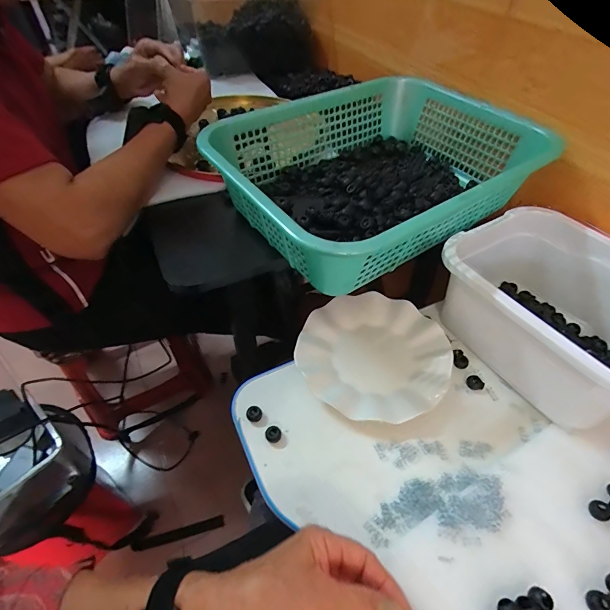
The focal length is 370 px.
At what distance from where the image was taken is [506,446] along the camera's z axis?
40.6 centimetres

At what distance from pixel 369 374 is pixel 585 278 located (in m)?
0.30

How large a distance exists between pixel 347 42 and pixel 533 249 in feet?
2.29

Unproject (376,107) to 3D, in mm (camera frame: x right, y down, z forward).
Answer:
(115, -316, 598)

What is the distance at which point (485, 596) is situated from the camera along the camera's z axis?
12.30 inches

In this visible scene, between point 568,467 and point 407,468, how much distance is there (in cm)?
16.2

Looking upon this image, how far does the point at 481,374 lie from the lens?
46.5 centimetres

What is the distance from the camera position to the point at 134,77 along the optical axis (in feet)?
2.18

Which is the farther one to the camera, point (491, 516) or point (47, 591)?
point (491, 516)

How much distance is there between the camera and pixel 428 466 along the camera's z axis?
0.39 meters

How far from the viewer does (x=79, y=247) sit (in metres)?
0.62

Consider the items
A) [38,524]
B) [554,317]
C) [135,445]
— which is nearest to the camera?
[554,317]

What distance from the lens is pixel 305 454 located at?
1.333 feet

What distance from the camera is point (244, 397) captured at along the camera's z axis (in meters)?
0.44

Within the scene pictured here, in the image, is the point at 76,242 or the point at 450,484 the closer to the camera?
the point at 450,484

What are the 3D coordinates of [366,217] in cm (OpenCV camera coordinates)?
(7.5, -10.6, 45.6)

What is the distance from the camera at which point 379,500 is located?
0.37 m

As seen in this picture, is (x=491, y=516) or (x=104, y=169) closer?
(x=491, y=516)

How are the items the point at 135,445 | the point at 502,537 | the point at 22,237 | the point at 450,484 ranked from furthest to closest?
the point at 135,445, the point at 22,237, the point at 450,484, the point at 502,537

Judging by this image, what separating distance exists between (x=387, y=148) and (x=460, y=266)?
279 mm

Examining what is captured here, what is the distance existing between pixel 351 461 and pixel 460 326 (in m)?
0.23

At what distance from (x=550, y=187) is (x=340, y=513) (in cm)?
51.2

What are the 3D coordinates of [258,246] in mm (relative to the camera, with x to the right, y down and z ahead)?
(-61, -77, 493)
